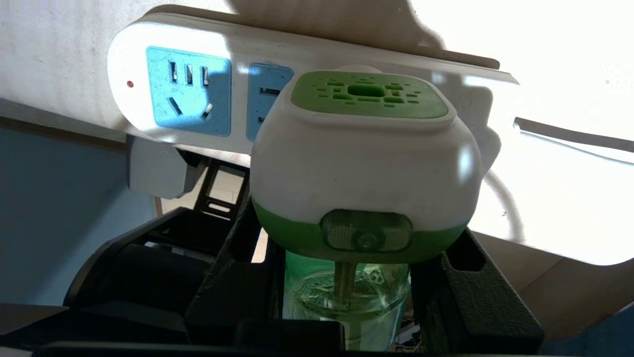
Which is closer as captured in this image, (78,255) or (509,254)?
(78,255)

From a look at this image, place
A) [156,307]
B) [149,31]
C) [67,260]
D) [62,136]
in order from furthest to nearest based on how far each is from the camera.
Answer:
1. [62,136]
2. [67,260]
3. [156,307]
4. [149,31]

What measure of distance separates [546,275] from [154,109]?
6.000ft

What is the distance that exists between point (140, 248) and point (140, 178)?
62.7 cm

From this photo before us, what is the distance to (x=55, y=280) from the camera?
0.847m

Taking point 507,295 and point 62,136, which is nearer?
point 507,295

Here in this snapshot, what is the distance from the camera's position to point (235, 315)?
66 millimetres

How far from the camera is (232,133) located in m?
0.175

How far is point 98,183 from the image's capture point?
1088 millimetres

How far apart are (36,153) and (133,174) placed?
1.464ft

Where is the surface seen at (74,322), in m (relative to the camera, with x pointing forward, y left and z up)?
(0.320, 0.245, -0.146)

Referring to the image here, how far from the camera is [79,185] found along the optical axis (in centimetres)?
106.1

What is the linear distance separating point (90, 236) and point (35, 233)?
0.429ft

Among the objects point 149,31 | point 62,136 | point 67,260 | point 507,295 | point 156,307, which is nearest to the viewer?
point 507,295

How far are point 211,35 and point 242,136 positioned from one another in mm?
52

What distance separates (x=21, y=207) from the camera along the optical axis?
0.951 m

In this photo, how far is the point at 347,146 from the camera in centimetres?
6.5

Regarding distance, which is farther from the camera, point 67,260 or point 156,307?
point 67,260

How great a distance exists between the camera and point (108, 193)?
1.069m

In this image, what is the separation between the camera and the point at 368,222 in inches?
2.68

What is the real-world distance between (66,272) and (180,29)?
40.08 inches

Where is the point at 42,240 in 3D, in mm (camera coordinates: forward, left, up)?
(899, 778, -179)

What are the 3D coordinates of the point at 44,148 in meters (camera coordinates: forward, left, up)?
(1.134, 0.972, 0.101)
